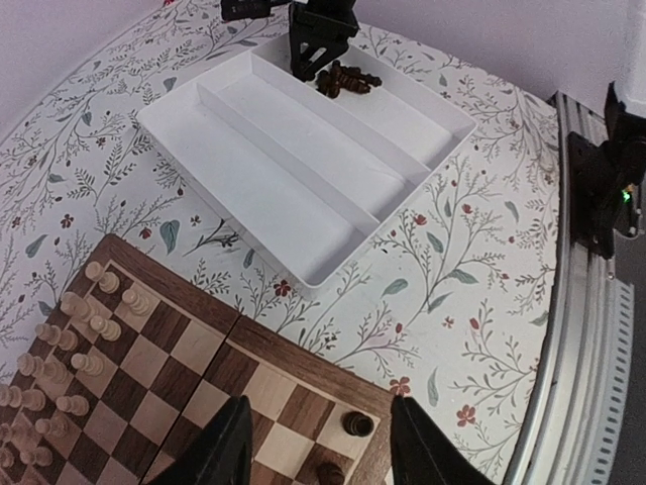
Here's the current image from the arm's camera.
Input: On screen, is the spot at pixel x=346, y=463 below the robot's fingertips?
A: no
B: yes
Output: B: yes
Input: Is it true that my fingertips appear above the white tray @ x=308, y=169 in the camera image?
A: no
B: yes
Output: A: no
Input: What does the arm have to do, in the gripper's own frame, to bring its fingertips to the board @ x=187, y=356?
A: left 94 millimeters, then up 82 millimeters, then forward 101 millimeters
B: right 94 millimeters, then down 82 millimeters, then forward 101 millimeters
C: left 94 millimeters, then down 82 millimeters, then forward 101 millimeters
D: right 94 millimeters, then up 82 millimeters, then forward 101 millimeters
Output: C: left 94 millimeters, then down 82 millimeters, then forward 101 millimeters
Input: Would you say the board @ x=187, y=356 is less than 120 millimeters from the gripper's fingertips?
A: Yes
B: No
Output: B: No
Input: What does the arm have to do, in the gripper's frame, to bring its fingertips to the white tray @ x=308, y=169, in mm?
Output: Left 12 millimeters, then up 12 millimeters, then forward 238 millimeters
